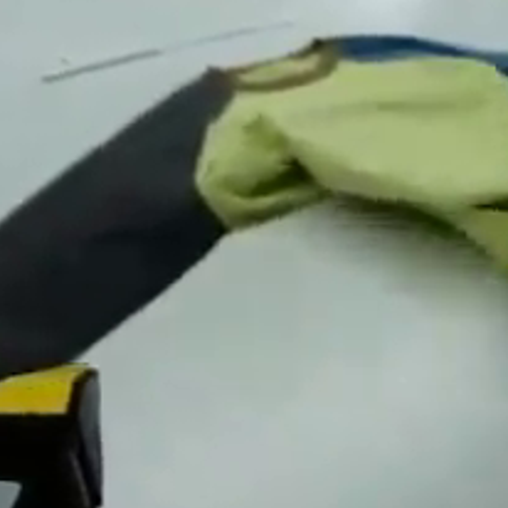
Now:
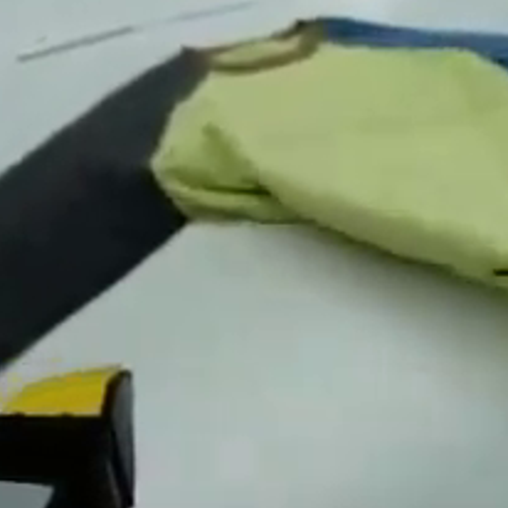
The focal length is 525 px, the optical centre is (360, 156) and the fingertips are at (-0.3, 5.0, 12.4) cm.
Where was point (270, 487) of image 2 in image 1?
[305, 481]
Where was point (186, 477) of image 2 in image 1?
[224, 473]
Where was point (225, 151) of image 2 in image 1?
[259, 166]
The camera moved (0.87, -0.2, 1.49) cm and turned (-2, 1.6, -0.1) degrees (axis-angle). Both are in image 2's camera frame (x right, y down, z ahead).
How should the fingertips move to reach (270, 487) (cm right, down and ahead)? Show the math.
Same point in image 1: (305, 481)
Lens distortion: too large to triangulate
Depth ≈ 16.4 cm
Right of the camera ≈ -3.3 cm
Down from the camera ≈ 12.2 cm
Offset = (right, down, depth) - fingertips = (-3.3, 12.2, 16.4) - (-0.3, 5.0, 12.4) = (-3.0, 7.2, 4.0) cm
Is that point where the fingertips would close? no
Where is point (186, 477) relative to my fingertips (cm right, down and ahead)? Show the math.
Same point in image 1: (224, 473)
Lens distortion: too large to triangulate
Depth ≈ 16.2 cm
Right of the camera ≈ -6.5 cm
Down from the camera ≈ 12.0 cm
Offset = (right, down, depth) - fingertips = (-6.5, 12.0, 16.2) - (-0.3, 5.0, 12.4) = (-6.2, 7.0, 3.8) cm
Is that point where the fingertips would close? no
